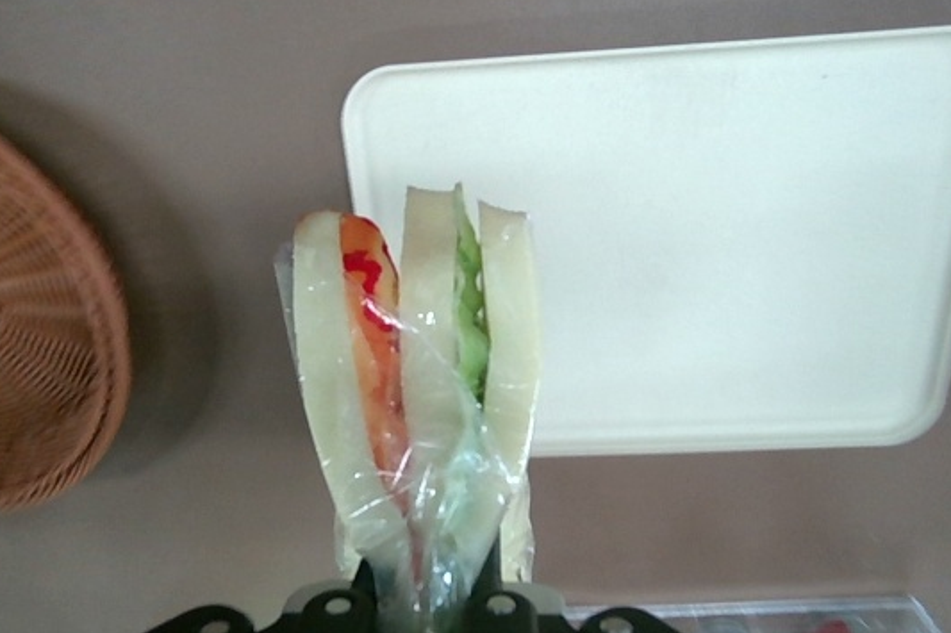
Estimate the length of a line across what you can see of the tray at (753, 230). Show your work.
Physical size ≈ 27.5 cm
Edges: (672, 47), (701, 452)
Size in the image = √((701 − 672)² + (452 − 47)²) = 406 px
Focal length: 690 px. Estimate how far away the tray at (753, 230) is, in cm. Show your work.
Distance = focal length × physical size / size in the image = 690 × 27.5 / 406 = 46.7 cm
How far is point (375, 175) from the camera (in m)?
0.43
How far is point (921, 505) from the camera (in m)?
0.51
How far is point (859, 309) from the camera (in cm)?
45.1
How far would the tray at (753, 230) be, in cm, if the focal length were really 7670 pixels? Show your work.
Distance = focal length × physical size / size in the image = 7670 × 27.5 / 406 = 519.5 cm
